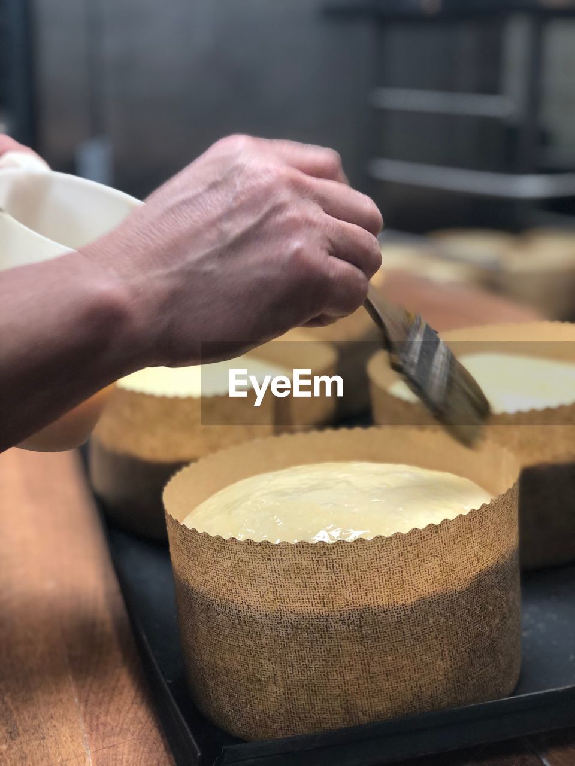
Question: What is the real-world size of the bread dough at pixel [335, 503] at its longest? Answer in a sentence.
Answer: The longest visible dimension of the bread dough at pixel [335, 503] is 0.148 m.

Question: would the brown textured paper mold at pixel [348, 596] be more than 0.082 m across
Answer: Yes.

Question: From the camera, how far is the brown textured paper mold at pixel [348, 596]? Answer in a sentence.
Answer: The brown textured paper mold at pixel [348, 596] sits 0.599 m from the camera.

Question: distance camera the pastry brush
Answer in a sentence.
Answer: The pastry brush sits 0.654 m from the camera.

